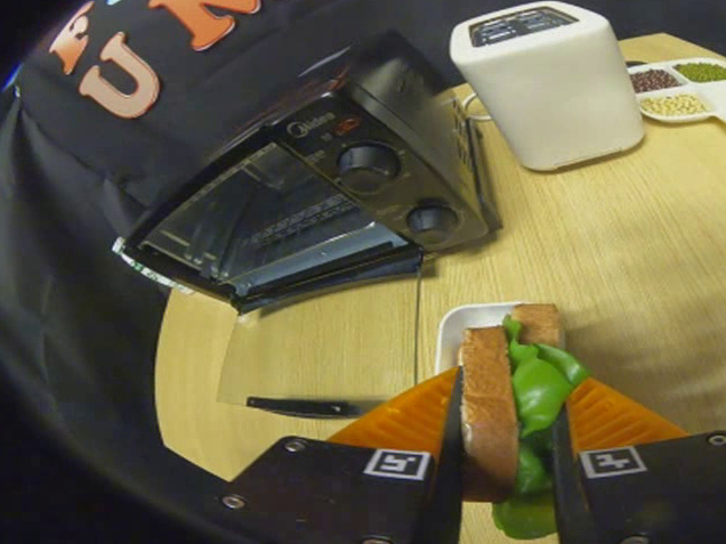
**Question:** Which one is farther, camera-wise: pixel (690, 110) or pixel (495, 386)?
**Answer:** pixel (690, 110)

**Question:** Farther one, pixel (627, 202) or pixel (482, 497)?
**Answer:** pixel (627, 202)

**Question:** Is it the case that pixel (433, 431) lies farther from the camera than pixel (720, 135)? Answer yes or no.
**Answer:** no

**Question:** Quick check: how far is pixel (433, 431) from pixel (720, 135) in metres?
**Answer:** 0.308 metres

